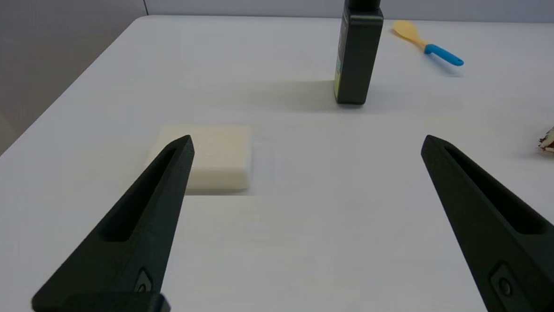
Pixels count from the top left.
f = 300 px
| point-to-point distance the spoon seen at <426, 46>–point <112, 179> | 45.8 centimetres |
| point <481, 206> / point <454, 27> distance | 60.5 centimetres |
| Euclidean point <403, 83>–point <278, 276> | 31.1 centimetres |
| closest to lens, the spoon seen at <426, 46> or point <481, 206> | Point <481, 206> |
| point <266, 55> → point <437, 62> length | 25.6 centimetres |
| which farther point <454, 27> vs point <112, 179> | Point <454, 27> |
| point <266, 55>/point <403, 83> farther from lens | Point <266, 55> |
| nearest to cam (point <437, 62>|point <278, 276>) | Point <278, 276> |
